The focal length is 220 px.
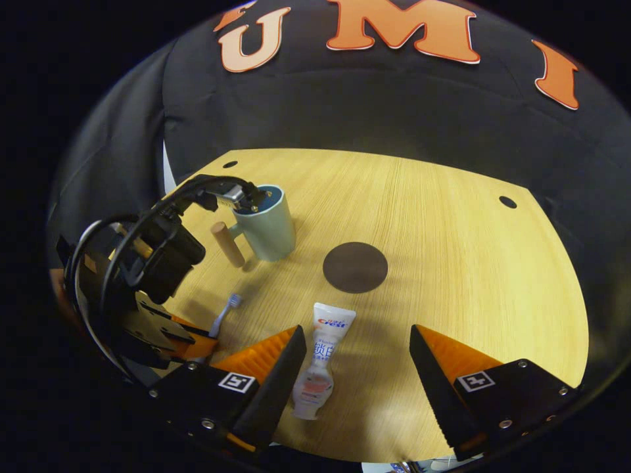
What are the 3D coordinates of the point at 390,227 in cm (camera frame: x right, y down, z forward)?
(13.3, -1.8, 35.9)

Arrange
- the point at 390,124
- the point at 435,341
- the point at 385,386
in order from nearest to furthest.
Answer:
the point at 435,341
the point at 385,386
the point at 390,124

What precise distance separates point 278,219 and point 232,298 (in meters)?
0.145

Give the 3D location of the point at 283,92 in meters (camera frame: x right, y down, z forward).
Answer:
(-0.127, -0.504, 0.508)

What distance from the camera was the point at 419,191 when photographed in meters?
0.443

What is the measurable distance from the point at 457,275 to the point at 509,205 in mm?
333

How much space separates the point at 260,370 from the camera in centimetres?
9.1

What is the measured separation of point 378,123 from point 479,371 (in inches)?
25.44

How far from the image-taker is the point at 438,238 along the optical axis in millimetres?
321

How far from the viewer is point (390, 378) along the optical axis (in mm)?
175

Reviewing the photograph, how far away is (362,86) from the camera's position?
0.433 m

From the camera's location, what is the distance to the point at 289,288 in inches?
11.51

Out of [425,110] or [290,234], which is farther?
[425,110]

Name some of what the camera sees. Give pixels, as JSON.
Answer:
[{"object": "toothpaste", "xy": [321, 368]}]

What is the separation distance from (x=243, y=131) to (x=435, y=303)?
796 millimetres

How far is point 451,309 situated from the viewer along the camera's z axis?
22.2 cm

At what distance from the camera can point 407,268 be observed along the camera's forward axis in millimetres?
287

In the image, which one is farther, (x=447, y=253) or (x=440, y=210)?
(x=440, y=210)
